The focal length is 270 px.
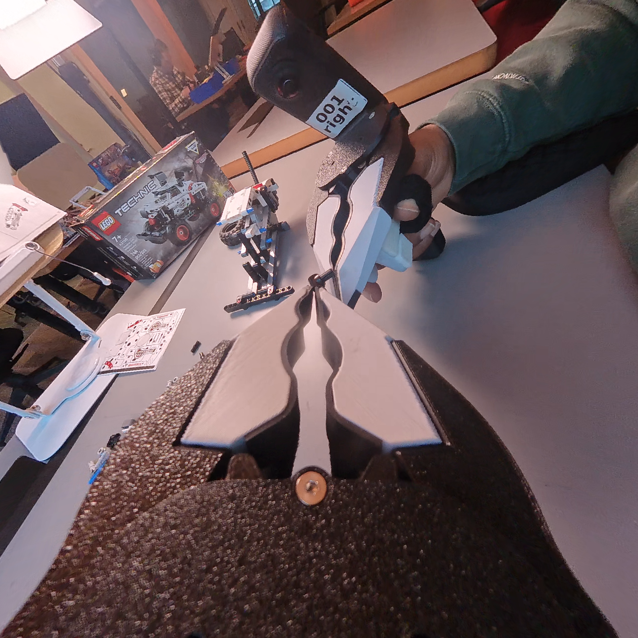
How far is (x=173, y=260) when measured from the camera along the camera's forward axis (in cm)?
56.0

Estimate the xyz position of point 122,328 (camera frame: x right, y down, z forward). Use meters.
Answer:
(-0.342, 0.016, 0.464)

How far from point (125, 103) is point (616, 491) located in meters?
5.72

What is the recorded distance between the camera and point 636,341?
0.547 ft

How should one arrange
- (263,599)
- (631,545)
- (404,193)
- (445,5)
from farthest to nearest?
1. (445,5)
2. (404,193)
3. (631,545)
4. (263,599)

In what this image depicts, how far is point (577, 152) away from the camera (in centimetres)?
25.2

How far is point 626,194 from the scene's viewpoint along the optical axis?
0.643ft

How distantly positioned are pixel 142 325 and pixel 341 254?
41.4 cm

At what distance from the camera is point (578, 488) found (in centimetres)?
14.1

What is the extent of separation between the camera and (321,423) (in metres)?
0.22

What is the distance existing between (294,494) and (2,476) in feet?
1.82

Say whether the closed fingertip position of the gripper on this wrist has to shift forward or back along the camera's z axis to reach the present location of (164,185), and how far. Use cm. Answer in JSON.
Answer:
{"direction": "forward", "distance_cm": 35.4}

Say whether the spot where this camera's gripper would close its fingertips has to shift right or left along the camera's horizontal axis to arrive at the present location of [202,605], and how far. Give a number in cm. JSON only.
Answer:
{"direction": "left", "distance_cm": 1.7}

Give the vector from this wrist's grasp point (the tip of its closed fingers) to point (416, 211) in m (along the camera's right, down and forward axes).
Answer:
(0.071, -0.064, 0.043)

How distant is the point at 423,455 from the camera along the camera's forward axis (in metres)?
0.06

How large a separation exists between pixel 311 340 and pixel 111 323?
1.424 ft

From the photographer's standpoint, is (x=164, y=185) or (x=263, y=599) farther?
(x=164, y=185)

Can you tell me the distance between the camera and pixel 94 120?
11.563 feet

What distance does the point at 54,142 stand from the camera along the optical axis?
144.7cm

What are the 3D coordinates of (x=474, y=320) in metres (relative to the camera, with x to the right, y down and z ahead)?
(0.126, 0.001, 0.218)

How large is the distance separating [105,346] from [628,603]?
599 millimetres

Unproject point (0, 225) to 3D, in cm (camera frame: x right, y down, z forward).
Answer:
(-40.6, -11.9, 34.1)

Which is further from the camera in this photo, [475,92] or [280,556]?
[475,92]

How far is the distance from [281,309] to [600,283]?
0.23 meters

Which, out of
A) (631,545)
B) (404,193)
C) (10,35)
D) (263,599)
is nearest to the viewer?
(263,599)

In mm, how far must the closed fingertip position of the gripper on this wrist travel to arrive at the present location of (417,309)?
131

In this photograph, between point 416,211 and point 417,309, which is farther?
point 417,309
